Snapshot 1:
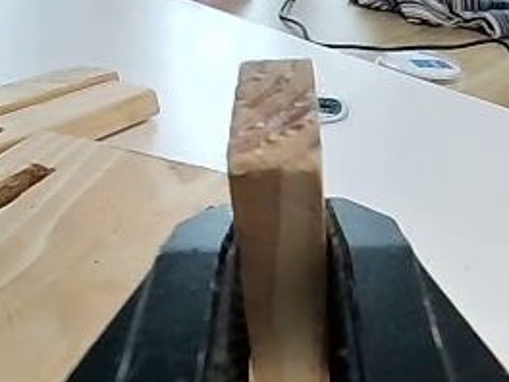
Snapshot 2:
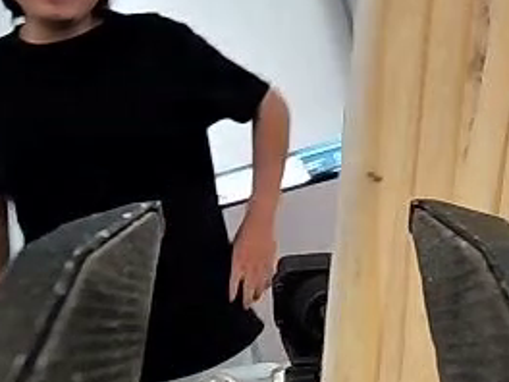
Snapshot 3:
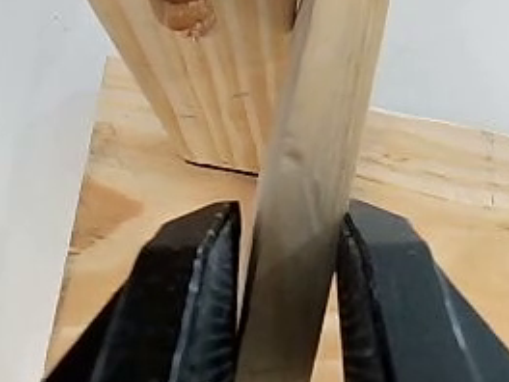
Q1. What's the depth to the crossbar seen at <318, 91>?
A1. 3.6 inches

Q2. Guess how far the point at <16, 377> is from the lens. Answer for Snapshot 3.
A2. 8.3 inches

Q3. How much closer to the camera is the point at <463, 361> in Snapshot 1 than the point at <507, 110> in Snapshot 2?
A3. 2.5 inches

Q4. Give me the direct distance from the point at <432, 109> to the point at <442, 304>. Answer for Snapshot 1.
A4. 13.5 inches

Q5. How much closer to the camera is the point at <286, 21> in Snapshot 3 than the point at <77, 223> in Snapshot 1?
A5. 4.7 inches

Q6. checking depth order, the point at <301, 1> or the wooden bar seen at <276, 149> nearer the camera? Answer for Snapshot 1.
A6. the wooden bar seen at <276, 149>

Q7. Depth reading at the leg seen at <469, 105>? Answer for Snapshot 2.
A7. 4.9 inches

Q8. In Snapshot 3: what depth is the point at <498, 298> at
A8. 7.5 inches

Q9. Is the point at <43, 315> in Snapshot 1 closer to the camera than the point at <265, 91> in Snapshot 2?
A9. yep

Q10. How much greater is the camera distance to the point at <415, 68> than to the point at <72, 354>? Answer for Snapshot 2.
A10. 2.2 inches

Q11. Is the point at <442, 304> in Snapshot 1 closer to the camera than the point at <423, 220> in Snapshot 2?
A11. yep

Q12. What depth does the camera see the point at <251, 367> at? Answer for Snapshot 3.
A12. 3.4 inches

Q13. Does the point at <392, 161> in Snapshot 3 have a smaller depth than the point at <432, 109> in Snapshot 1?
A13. yep

